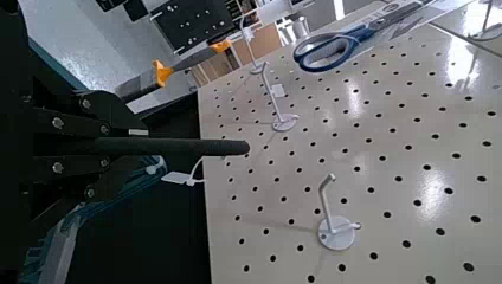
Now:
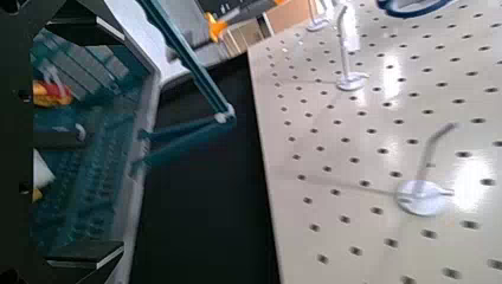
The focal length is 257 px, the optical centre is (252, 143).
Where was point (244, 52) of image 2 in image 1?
[194, 93]
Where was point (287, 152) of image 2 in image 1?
[226, 193]
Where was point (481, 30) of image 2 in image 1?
[386, 76]
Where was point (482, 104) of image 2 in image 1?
[385, 143]
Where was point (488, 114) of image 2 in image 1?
[389, 152]
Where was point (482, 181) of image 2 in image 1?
[384, 214]
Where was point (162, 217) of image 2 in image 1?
[108, 266]
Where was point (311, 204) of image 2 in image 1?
[245, 244]
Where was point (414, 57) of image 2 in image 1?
[337, 99]
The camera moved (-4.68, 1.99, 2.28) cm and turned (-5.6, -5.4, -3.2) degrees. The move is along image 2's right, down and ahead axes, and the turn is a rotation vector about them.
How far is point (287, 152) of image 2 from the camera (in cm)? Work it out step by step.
Same point in image 1: (226, 193)
Lens distortion: small
Without the rotation = (226, 193) rotated by (5.6, 5.4, 3.2) degrees = (249, 166)
Parallax in x = 249 − 287 = -38 px
Pixels from centre = 249 − 252 = -3 px
Depth = (focal length × move right − pixels from centre × move ahead) ÷ parallax = (257 × (-4.68) − (-3) × 2.28) ÷ (-38) = (-1202.76 − (-6.84)) ÷ (-38) = -1195.92 ÷ (-38) = 31.5 cm
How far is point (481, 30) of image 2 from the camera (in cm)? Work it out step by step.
Same point in image 1: (386, 76)
Lens distortion: small
Without the rotation = (386, 76) rotated by (5.6, 5.4, 3.2) degrees = (428, 53)
Parallax in x = 428 − 481 = -53 px
Pixels from centre = 428 − 252 = 176 px
Depth = (focal length × move right − pixels from centre × move ahead) ÷ parallax = (257 × (-4.68) − 176 × 2.28) ÷ (-53) = (-1202.76 − 401.28) ÷ (-53) = -1604.04 ÷ (-53) = 30.3 cm
